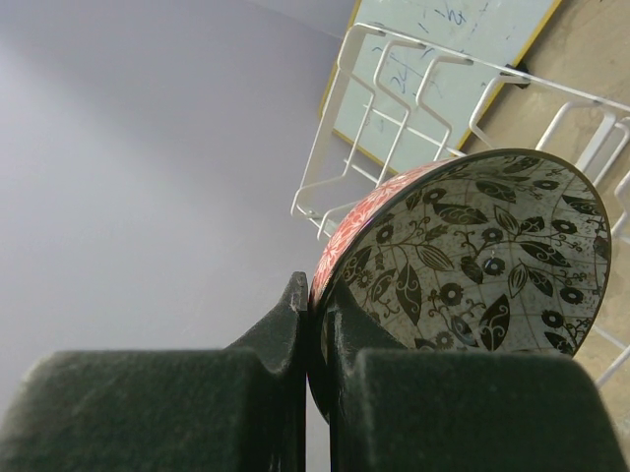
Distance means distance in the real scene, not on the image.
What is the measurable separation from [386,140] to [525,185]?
435 mm

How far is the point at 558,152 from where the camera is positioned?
33.9 centimetres

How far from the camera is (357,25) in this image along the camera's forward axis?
0.317 metres

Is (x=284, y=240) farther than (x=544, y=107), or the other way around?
(x=284, y=240)

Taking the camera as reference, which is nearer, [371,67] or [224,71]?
[371,67]

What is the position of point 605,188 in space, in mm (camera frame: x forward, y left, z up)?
(277, -206, 38)

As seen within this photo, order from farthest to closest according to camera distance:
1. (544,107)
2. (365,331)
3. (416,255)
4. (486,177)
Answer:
(544,107) → (416,255) → (486,177) → (365,331)

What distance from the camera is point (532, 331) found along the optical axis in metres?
0.162

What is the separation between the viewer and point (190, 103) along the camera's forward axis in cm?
58.0

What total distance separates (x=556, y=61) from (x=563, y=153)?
11.6cm

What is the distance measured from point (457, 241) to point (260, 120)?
496mm

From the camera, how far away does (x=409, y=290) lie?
0.529ft

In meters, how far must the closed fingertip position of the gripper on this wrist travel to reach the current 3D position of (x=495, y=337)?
0.084

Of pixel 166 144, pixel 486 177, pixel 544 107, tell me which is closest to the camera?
pixel 486 177

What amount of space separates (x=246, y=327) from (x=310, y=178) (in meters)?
0.274

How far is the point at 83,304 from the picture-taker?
0.511m

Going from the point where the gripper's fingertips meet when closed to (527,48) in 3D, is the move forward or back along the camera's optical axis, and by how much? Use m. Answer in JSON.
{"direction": "forward", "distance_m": 0.263}

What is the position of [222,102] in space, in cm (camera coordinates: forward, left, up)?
(58.9, 15.1, 21.2)

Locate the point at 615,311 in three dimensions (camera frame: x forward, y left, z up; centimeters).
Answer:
(24.1, -18.6, -4.4)

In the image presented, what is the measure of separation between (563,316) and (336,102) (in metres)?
0.267

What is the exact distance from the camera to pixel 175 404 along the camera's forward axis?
0.032 meters

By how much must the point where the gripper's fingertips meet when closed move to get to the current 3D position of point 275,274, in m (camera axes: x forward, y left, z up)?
(0.414, 0.066, -0.033)

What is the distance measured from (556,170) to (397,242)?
60 millimetres

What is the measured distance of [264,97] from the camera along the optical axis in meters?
0.601

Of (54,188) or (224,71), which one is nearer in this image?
(54,188)

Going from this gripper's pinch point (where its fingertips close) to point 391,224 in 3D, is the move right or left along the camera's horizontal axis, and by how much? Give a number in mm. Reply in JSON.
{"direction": "right", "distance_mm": 28}

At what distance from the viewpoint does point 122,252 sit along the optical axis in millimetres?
530
